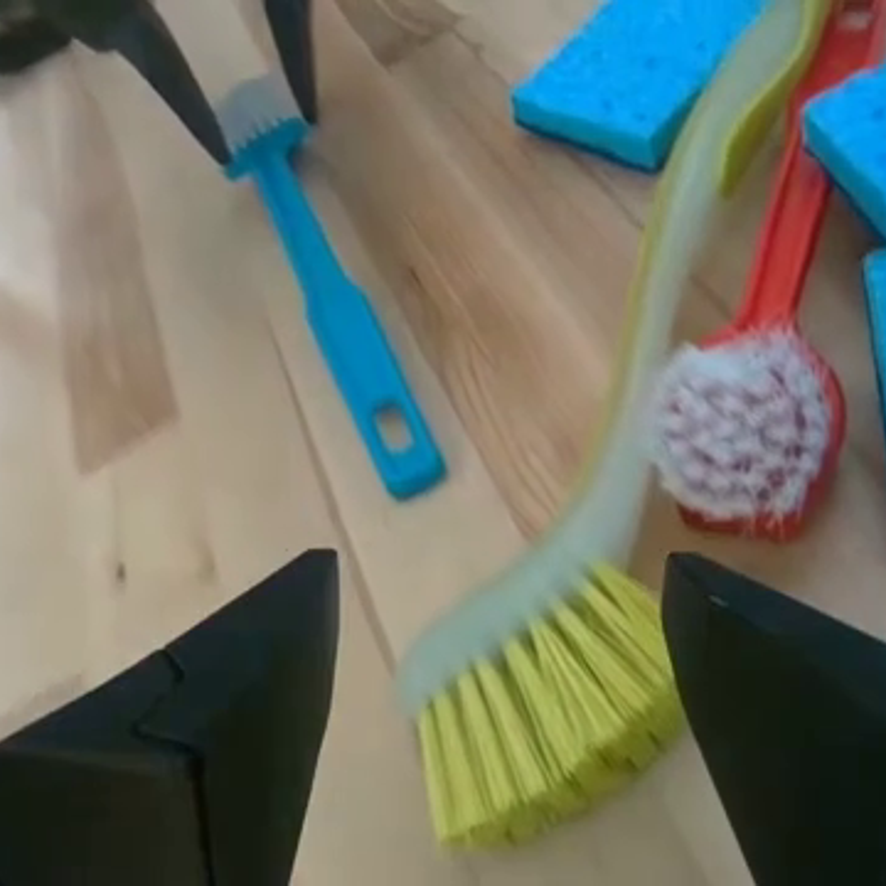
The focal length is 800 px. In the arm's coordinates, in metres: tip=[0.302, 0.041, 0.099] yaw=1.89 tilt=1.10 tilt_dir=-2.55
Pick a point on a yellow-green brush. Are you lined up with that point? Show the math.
Yellow-green brush: pixel (537, 690)
Spot straight below the gripper: (624, 713)
Offset right in the image ≈ -0.016 m
Offset up in the image ≈ 0.008 m
Image right, in the arm's axes = (cos(yaw), sin(yaw)) = (cos(1.89), sin(1.89)) = (-0.314, 0.949)
Image up, in the arm's axes = (-sin(yaw), cos(yaw)) = (-0.949, -0.314)
Move = offset right × image right + offset up × image up = -0.016 × (-0.314, 0.949) + 0.008 × (-0.949, -0.314) = (-0.003, -0.018) m
Goal = tip + move = (0.302, 0.041) + (-0.003, -0.018) = (0.299, 0.023) m
Length of the move = √((-0.003)² + (-0.018)²) = 0.018 m
Lined up (within 0.02 m)? 0.018 < 0.02, so yes
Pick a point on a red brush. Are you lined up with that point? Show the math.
Red brush: pixel (751, 407)
Spot straight below the gripper: (624, 713)
Offset right in the image ≈ 0.038 m
Offset up in the image ≈ 0.051 m
Image right, in the arm's axes = (cos(yaw), sin(yaw)) = (cos(1.89), sin(1.89)) = (-0.314, 0.949)
Image up, in the arm's axes = (-sin(yaw), cos(yaw)) = (-0.949, -0.314)
Move = offset right × image right + offset up × image up = 0.038 × (-0.314, 0.949) + 0.051 × (-0.949, -0.314) = (-0.060, 0.020) m
Goal = tip + move = (0.302, 0.041) + (-0.060, 0.020) = (0.242, 0.061) m
Length of the move = √((-0.060)² + 0.020²) = 0.063 m
Lined up (within 0.02 m)? 0.063 ≥ 0.02, so no
